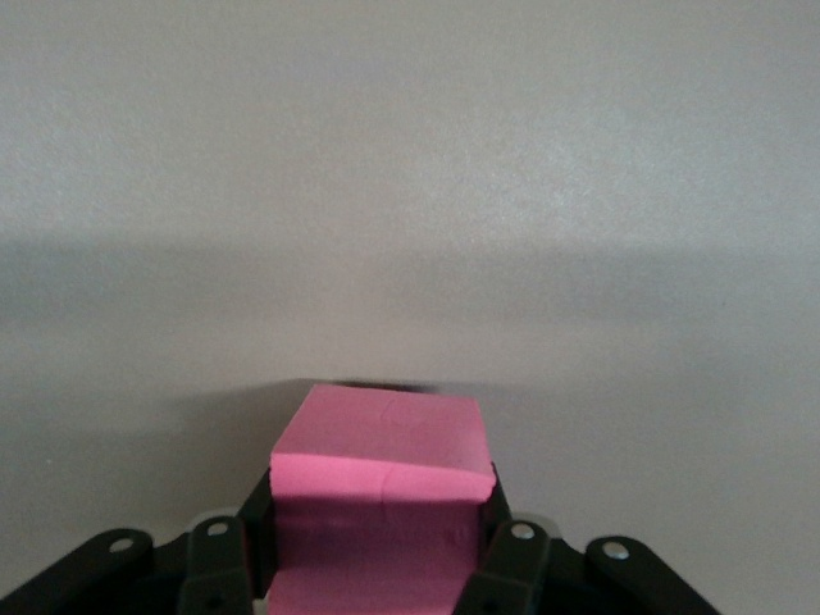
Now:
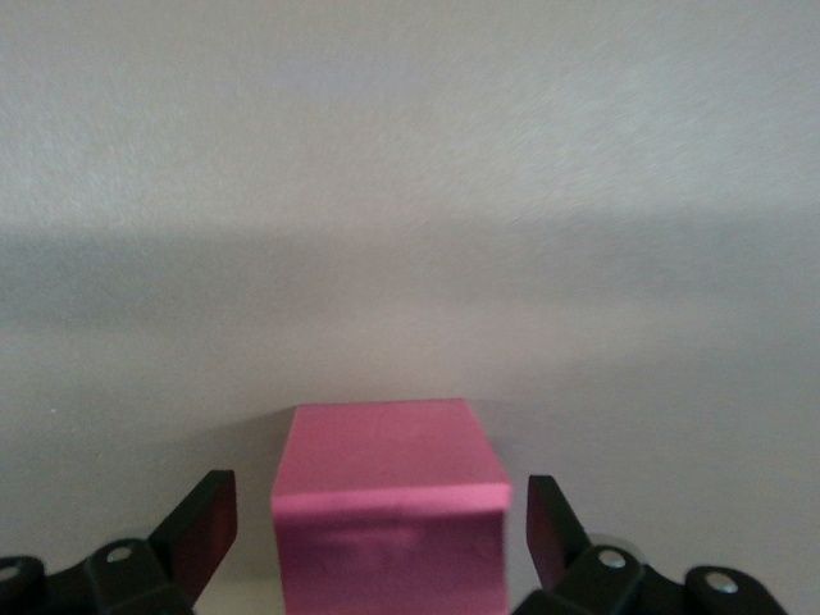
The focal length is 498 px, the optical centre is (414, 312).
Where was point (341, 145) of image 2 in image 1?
[323, 241]
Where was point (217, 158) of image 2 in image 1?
[215, 247]
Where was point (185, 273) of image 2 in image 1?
[180, 343]
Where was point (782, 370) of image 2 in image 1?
[675, 432]
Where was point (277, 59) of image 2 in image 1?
[272, 169]
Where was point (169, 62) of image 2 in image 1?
[180, 167]
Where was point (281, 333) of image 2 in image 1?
[262, 396]
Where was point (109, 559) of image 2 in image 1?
on the gripper
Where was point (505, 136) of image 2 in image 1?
[458, 239]
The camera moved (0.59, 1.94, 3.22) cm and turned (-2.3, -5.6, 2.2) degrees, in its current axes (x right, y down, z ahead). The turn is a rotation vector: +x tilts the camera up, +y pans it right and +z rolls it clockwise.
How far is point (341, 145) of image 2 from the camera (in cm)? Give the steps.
Match in image 1: (323, 241)
Lens distortion: small
Without the rotation = (323, 241) rotated by (2.3, 5.6, -2.2) degrees = (369, 224)
Shift in y = 224 - 145 = 79 px
Pixels from centre = 224 - 312 = -88 px
Depth = (focal length * move down - pixels from centre * move ahead) / shift = (498 * 1.94 - (-88) * 3.22) / 79 = (966.12 - (-283.36)) / 79 = 1249.48 / 79 = 15.8 cm
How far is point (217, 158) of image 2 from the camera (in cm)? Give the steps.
Match in image 1: (215, 247)
Lens distortion: small
Without the rotation = (215, 247) rotated by (2.3, 5.6, -2.2) degrees = (266, 236)
Shift in y = 236 - 158 = 78 px
Pixels from centre = 236 - 312 = -76 px
Depth = (focal length * move down - pixels from centre * move ahead) / shift = (498 * 1.94 - (-76) * 3.22) / 78 = (966.12 - (-244.72)) / 78 = 1210.84 / 78 = 15.5 cm
